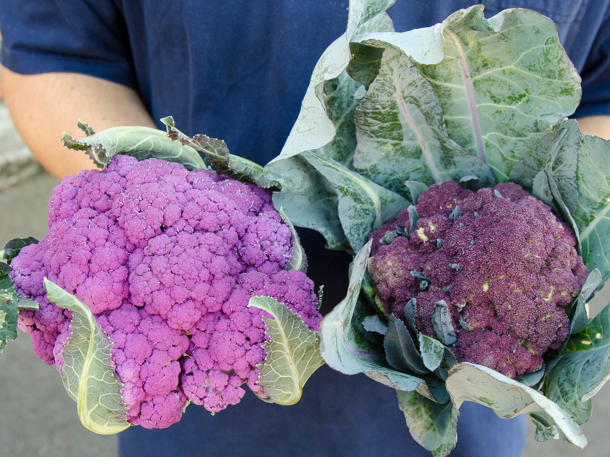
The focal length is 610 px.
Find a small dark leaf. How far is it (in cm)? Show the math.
Location: (219, 156)
Edges: (161, 121), (274, 186)
Apparent size = sqrt((274 - 161)^2 + (186 - 121)^2) = 130 px
Real size ≈ 10.1 cm
Depth = focal length * real size / apparent size = 610 * 10.1 / 130 = 47.4 cm
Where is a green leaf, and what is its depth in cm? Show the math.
Location: (501, 83)
Edges: (496, 15), (507, 179)
Apparent size = sqrt((507 - 496)^2 + (179 - 15)^2) = 164 px
Real size ≈ 12.4 cm
Depth = focal length * real size / apparent size = 610 * 12.4 / 164 = 46.1 cm
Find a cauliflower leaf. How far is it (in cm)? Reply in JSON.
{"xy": [605, 341], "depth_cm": 43.1}
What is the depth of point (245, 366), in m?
0.424
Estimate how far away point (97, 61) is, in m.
0.615
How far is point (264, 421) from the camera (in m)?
0.628
